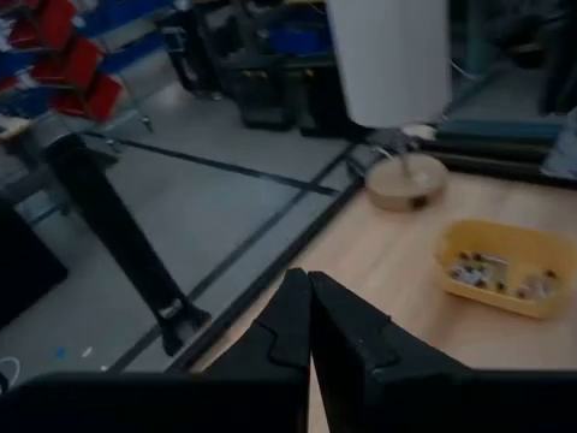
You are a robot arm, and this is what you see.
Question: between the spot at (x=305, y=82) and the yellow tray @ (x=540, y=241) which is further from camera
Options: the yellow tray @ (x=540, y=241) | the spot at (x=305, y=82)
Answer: the spot at (x=305, y=82)

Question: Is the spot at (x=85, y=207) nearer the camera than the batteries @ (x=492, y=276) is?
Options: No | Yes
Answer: No

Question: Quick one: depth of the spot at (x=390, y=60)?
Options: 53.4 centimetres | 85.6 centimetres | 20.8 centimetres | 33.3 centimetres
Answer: 53.4 centimetres

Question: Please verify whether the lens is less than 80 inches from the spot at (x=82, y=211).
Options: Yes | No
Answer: Yes

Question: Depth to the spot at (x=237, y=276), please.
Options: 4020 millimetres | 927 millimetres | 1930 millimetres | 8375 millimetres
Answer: 1930 millimetres

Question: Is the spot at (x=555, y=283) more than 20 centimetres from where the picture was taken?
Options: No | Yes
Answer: Yes

